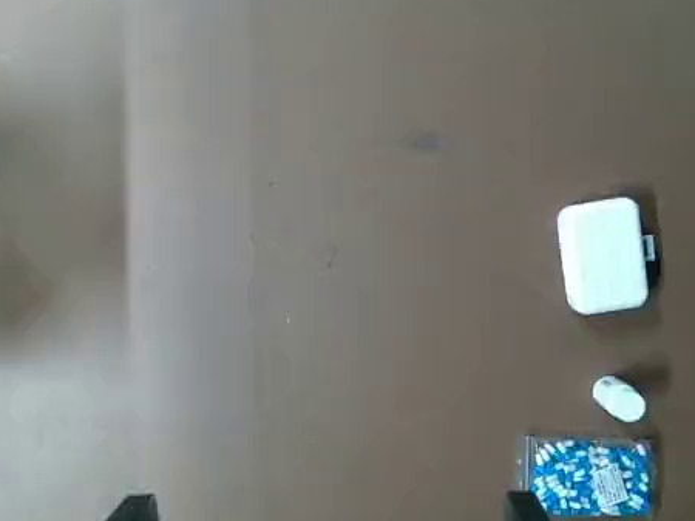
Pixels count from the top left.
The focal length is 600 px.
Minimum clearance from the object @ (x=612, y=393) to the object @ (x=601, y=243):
7.1 cm
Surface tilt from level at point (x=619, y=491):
2 deg
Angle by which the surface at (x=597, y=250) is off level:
2 deg
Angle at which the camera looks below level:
86 deg
